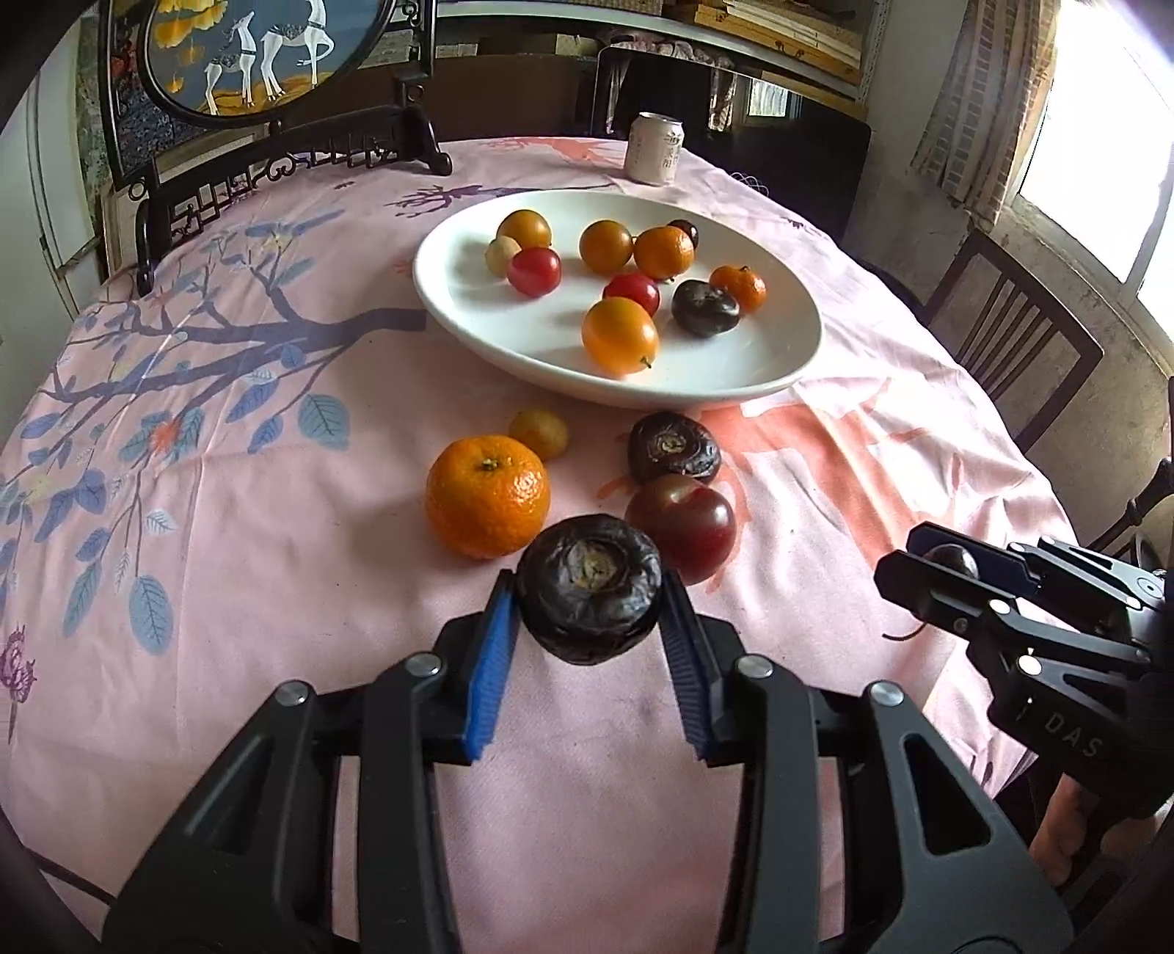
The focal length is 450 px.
Query: If the camera fired its flash, would the dark wrinkled fruit at 588,599 catch less of that light than the small yellow-brown fruit at 540,434?
A. yes
B. no
Result: B
Query: To slide the dark red plum away from the mandarin at 489,496, which way do I push it, right or left, from the camera's view?
A. right
B. left
Result: A
Query: If you rotated the image a full 360 degrees, which side of the mandarin at 489,496 would the dark red plum be on, right or left?
A. left
B. right
Result: B
Query: With one ping from a sonar on the camera, would it pick up the echo off the dark wrinkled fruit at 588,599 after the one off the small yellow-brown fruit at 540,434?
A. yes
B. no
Result: B
